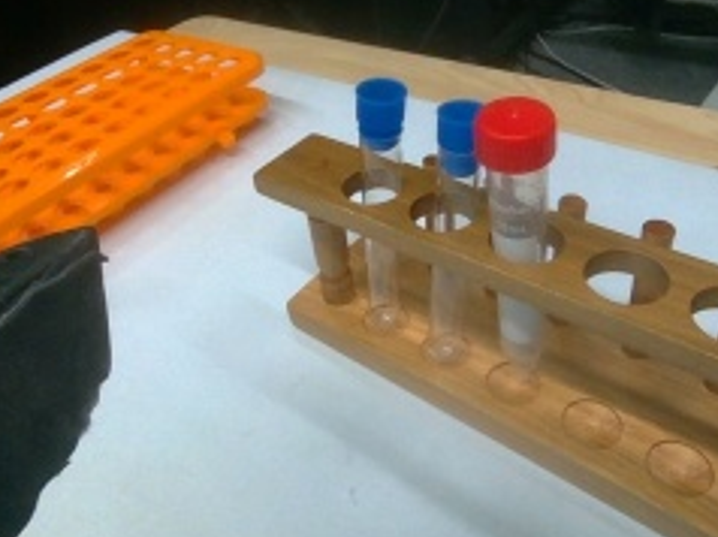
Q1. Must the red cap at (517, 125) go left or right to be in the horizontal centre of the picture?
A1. left

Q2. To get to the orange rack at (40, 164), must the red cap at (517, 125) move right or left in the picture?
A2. left

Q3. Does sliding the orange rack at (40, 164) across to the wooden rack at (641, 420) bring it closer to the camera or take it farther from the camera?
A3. closer

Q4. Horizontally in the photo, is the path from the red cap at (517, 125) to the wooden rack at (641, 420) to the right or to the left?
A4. right

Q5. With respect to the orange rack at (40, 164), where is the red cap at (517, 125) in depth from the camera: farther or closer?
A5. closer

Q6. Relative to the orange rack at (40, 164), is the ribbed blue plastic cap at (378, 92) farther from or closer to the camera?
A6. closer

